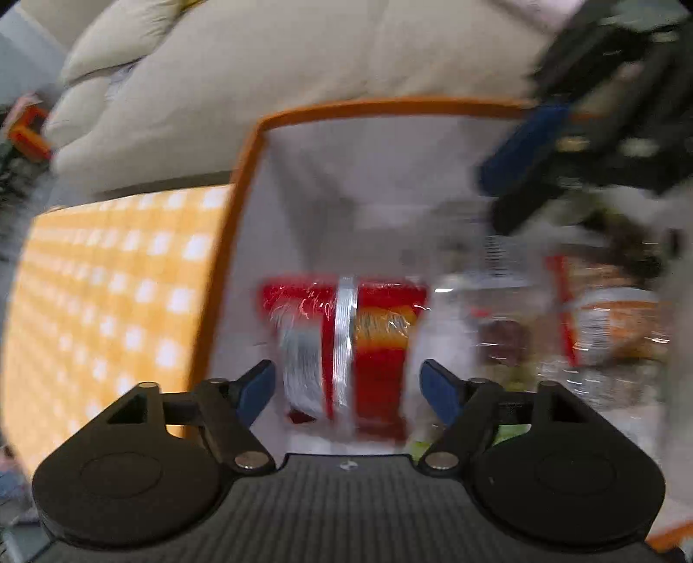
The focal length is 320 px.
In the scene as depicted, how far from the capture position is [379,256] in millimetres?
229

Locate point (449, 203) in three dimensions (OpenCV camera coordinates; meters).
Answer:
(0.072, -0.060, 0.213)

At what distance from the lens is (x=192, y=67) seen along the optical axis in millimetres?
440

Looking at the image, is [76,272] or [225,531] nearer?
[225,531]

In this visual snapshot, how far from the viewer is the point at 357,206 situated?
0.244 m

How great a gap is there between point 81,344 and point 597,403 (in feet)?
1.752

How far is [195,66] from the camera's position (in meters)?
0.437

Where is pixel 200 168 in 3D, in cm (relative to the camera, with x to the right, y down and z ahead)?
(-29.1, -24.1, 56.1)

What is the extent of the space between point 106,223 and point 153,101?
297 mm

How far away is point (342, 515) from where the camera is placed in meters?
0.045

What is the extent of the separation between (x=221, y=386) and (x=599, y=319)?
189mm

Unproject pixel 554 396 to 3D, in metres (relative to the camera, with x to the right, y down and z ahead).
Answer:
(0.063, 0.032, 0.079)

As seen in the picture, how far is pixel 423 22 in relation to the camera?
0.307 metres

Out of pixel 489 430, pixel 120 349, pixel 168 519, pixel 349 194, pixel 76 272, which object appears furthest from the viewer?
pixel 76 272

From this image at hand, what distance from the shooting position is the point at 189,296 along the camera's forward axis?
27.6 centimetres

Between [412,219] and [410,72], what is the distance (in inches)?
9.33

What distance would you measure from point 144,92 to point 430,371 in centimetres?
74.3

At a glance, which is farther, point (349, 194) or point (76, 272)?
point (76, 272)

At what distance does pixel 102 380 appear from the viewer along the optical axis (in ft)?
0.948

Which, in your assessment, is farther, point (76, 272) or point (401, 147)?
point (76, 272)

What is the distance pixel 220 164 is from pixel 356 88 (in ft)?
1.021

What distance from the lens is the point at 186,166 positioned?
1.838 feet

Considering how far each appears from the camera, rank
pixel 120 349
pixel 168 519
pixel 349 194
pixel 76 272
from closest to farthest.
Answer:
1. pixel 168 519
2. pixel 349 194
3. pixel 120 349
4. pixel 76 272
